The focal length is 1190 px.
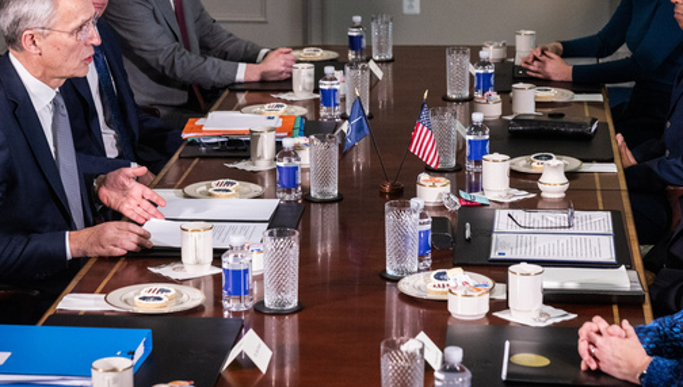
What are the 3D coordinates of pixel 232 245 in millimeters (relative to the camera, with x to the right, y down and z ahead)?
(-203, 97, 2237)

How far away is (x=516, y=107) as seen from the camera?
4050mm

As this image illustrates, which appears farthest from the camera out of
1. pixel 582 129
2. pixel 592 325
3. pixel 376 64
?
pixel 376 64

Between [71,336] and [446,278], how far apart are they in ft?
2.38

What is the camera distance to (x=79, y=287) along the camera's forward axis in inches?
95.1

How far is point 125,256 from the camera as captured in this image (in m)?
2.61

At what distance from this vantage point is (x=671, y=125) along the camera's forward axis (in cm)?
381

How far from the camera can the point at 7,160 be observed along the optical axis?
279 centimetres

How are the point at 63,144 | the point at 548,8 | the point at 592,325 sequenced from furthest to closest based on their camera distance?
the point at 548,8, the point at 63,144, the point at 592,325

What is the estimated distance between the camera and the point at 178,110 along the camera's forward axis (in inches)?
193

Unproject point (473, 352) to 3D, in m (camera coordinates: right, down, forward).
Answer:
(0.23, 0.27, 2.04)

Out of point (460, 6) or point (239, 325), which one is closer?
point (239, 325)

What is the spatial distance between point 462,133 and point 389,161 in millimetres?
377

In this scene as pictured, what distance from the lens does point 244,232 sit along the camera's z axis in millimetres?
2709

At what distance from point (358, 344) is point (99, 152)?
188cm

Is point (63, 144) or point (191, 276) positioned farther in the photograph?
point (63, 144)

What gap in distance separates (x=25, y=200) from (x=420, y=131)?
0.99 m

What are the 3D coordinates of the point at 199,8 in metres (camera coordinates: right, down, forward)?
(-0.63, -0.82, 5.32)

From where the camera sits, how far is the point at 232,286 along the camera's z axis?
7.39 ft

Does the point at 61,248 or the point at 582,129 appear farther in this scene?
the point at 582,129

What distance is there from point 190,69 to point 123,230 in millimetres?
2176

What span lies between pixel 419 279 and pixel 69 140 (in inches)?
45.5

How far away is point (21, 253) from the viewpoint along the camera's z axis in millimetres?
2712
